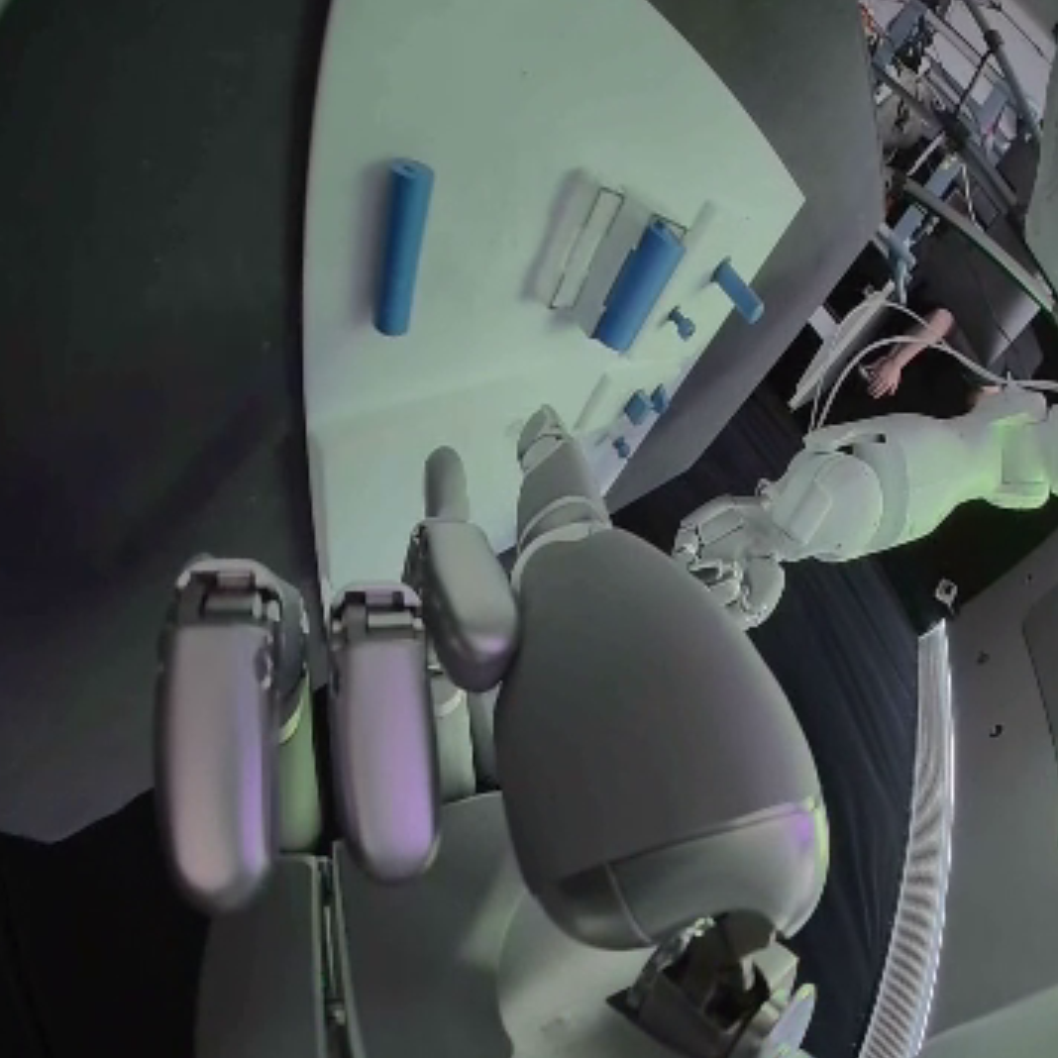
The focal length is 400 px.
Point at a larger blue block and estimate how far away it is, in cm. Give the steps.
Location: (640, 286)
Edge pixels: (605, 342), (672, 226)
Span in the image = sqrt((672 - 605)^2 + (342 - 226)^2) = 134 px
Physical span ≈ 6.1 cm
Depth = focal length * physical span / span in the image = 400 * 6.1 / 134 = 18.2 cm
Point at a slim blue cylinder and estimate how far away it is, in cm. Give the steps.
Location: (402, 245)
Edge pixels: (392, 335), (413, 161)
Span in the image = sqrt((413 - 392)^2 + (335 - 161)^2) = 175 px
Physical span ≈ 4.9 cm
Depth = focal length * physical span / span in the image = 400 * 4.9 / 175 = 11.2 cm
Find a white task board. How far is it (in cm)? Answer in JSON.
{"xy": [521, 111], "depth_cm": 10.7}
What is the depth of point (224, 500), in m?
0.15
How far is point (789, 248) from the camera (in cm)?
32.2
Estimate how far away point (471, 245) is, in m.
0.14
